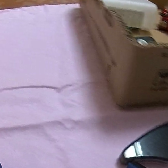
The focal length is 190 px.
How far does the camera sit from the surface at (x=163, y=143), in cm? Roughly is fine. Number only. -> 15
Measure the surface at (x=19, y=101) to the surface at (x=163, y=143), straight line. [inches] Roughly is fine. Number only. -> 6
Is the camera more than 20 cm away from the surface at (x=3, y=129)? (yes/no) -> no
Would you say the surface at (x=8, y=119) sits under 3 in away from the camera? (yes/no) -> no
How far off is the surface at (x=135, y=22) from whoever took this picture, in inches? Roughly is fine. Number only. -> 10
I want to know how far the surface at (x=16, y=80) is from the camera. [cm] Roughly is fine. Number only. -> 20
